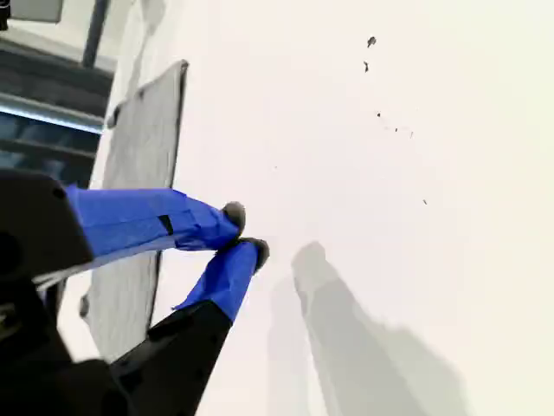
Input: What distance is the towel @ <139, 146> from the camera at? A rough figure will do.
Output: The towel @ <139, 146> sits about 39 centimetres away.
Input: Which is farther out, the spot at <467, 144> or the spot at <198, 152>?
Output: I'd go with the spot at <198, 152>.
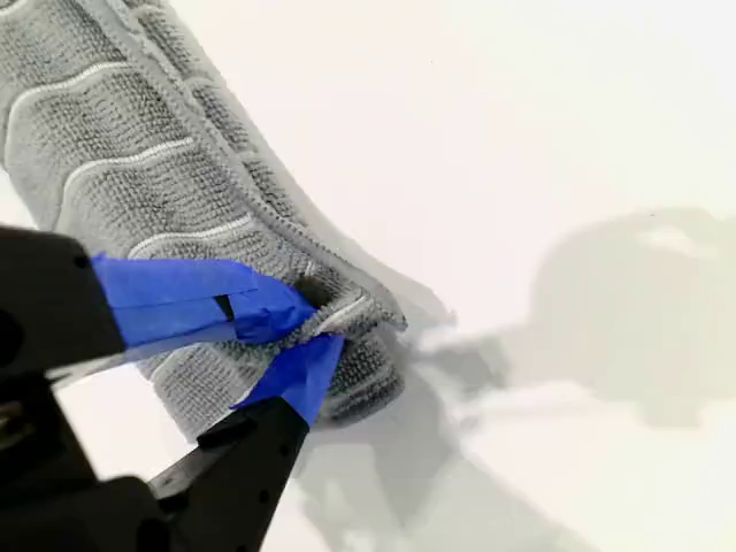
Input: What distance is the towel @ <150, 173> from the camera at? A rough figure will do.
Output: The towel @ <150, 173> sits about 15 centimetres away.
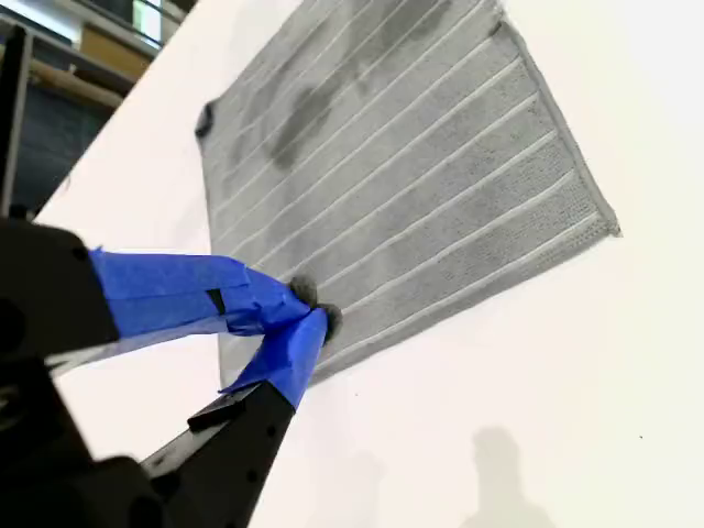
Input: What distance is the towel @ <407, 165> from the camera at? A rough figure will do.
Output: The towel @ <407, 165> sits about 30 centimetres away.
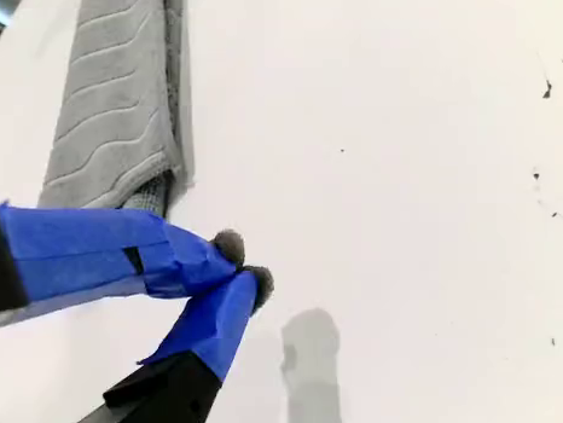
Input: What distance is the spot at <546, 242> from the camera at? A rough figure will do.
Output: The spot at <546, 242> sits about 12 centimetres away.
